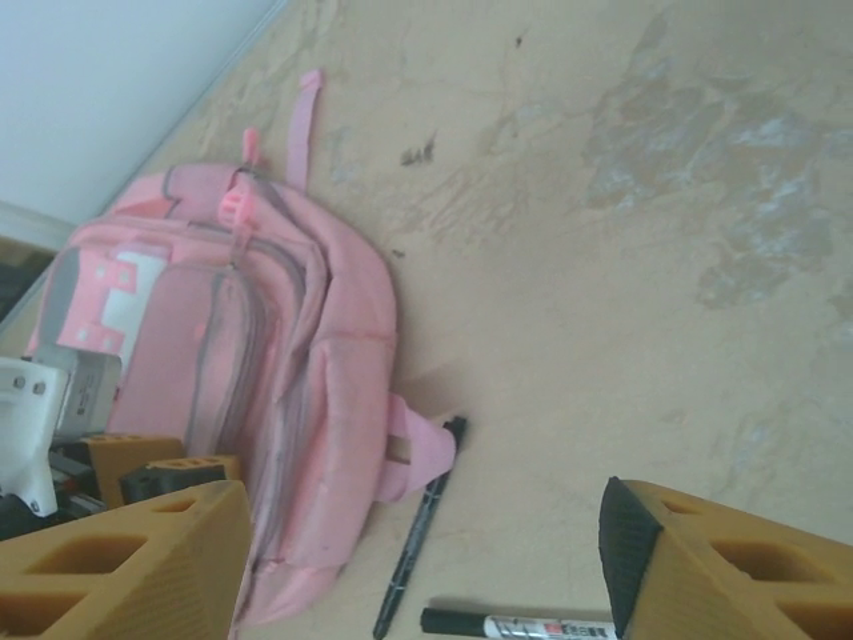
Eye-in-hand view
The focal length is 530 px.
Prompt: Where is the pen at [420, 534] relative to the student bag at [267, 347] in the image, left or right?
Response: right

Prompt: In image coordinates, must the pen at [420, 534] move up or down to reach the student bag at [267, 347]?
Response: up

